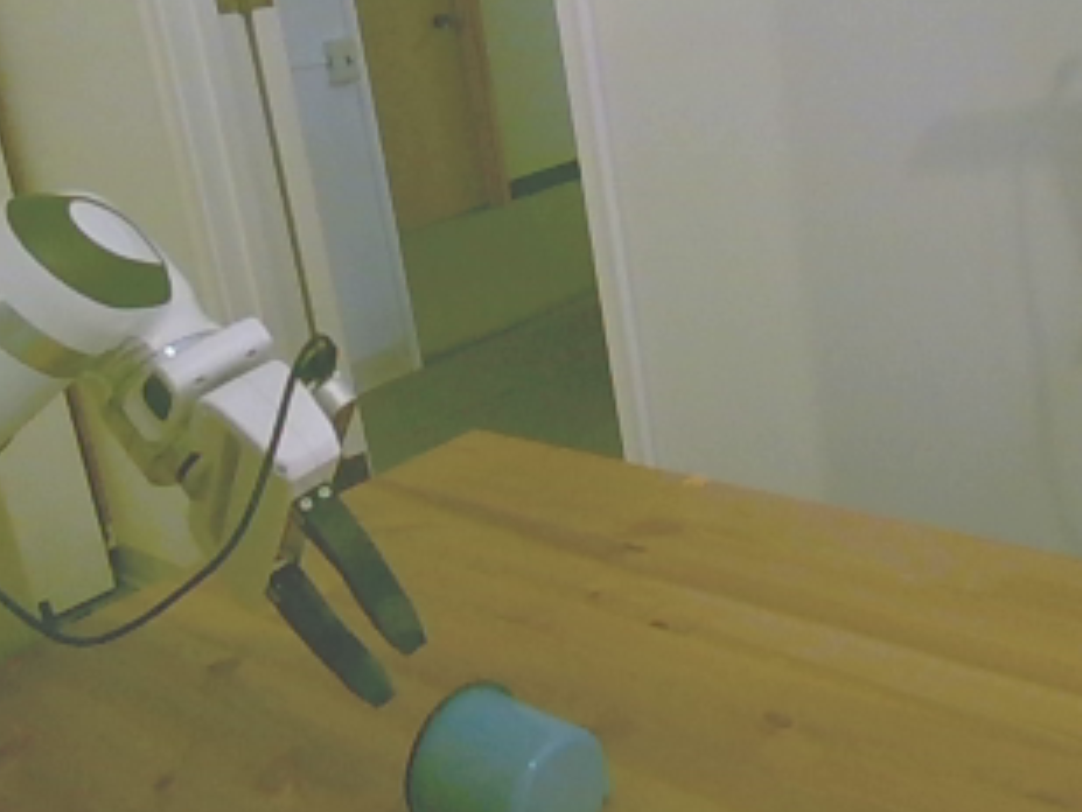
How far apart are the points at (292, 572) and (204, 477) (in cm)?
7.9
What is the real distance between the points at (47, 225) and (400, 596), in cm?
26.8
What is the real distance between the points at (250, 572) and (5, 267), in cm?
23.0
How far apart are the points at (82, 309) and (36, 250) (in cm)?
3.8
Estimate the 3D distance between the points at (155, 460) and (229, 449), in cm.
5.0
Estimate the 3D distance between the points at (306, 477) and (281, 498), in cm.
1.8
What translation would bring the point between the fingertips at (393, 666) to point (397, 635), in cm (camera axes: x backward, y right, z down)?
3.8, 1.0, -2.8
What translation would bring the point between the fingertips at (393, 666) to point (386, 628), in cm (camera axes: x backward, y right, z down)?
3.9, 0.4, -3.2
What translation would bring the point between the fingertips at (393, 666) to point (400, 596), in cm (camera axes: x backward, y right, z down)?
2.9, 1.0, -4.6
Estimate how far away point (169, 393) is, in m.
0.739
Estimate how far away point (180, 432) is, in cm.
77.2
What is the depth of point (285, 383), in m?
0.740
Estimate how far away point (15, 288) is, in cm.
70.1
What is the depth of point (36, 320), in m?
0.707
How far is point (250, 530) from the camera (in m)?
0.784
